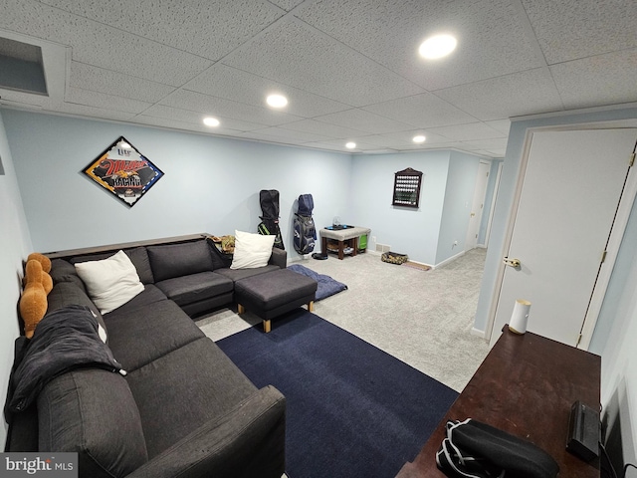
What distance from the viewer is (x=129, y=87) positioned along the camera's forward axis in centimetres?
174

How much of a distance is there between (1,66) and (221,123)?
1576 millimetres

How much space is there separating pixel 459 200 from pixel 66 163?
6.00 m

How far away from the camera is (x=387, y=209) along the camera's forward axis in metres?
5.48

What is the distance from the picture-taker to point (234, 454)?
3.19 feet

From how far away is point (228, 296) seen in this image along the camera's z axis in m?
3.01

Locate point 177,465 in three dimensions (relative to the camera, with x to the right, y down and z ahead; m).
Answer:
(-0.46, 0.75, 0.84)

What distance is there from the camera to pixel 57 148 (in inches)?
103

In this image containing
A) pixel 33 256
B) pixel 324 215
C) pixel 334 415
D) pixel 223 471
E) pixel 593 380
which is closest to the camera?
pixel 223 471

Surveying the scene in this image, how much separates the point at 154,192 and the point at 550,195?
4232 millimetres

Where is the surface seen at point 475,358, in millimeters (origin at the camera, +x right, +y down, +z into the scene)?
(1491, 1131, 2432)

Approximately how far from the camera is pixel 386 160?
529 cm

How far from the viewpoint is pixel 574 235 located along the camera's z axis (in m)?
2.07

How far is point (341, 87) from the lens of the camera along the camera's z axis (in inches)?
64.2

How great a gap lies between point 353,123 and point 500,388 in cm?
247

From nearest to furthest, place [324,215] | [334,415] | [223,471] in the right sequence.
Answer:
[223,471]
[334,415]
[324,215]

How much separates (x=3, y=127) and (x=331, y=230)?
449cm

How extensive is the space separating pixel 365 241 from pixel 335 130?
3158mm

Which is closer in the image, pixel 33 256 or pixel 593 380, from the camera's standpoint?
pixel 593 380

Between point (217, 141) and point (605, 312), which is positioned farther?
point (217, 141)

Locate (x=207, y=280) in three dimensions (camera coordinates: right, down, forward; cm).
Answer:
(-128, 47, 294)

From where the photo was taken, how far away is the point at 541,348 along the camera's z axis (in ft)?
4.73

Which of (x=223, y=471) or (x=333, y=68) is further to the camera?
(x=333, y=68)
